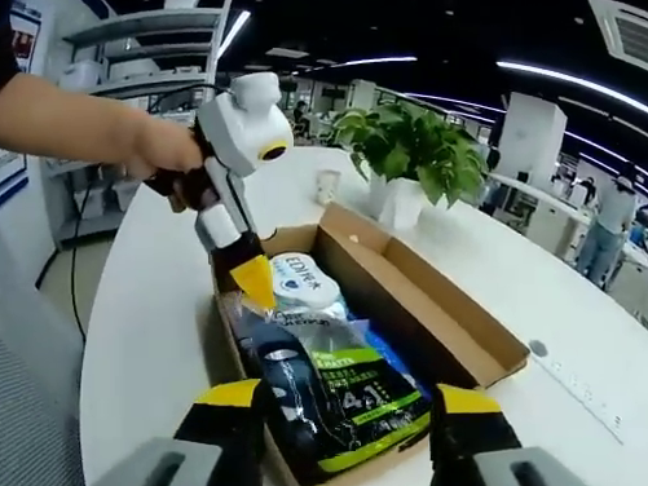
Question: The potted plant near [419, 157] closer than the spot at [339, 374]? Write 1 for yes and 0 for no.
Answer: 0

Question: The spot at [184, 61] closer than the spot at [311, 166]? Write 1 for yes and 0 for no.
Answer: 0

Question: The spot at [550, 385] closer than the spot at [258, 67]? Write 1 for yes and 0 for no.
Answer: 1

Question: The spot at [397, 232] closer than the spot at [311, 58]? Write 1 for yes and 0 for no.
Answer: 1

Question: What is the true 3D distance from the potted plant near [419, 157] to the spot at [397, 232]? Answer in metres. Tell me briefly.
Answer: Roughly 0.187 m in a straight line.

